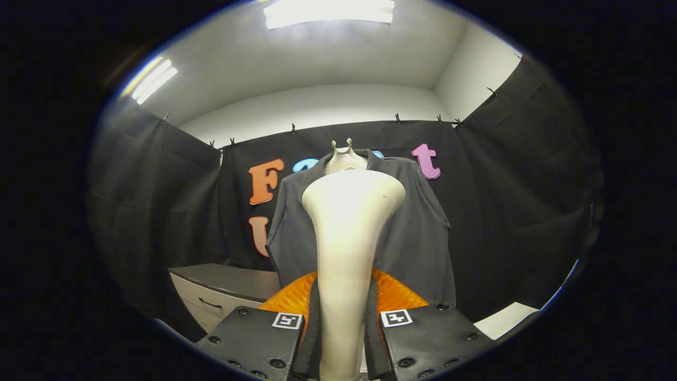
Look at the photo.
Where along the depth axis is the steamer at pixel (x=346, y=238), counting from the camera? [cm] Just the number. 11.0
How far would I have to move to get from point (x=275, y=245) to the shirt at pixel (x=417, y=233) in a straight line? [cm] Just the number. 33.9
How far apart are the steamer at pixel (x=346, y=238) and point (x=442, y=130) in real space, point to point? [cm] Just the number. 139.2
I want to know how far point (x=405, y=208) is from point (x=410, y=84). [cm] Just the number. 274.5
What's the range from the camera to the shirt at pixel (x=417, y=233)? [cm] Just the number. 36.7
I'd like to know the distance between point (x=424, y=91) and point (x=340, y=97). [cm] Just the number. 136.9
camera to point (x=442, y=130) distance pls
[cm] Just the number. 108.9
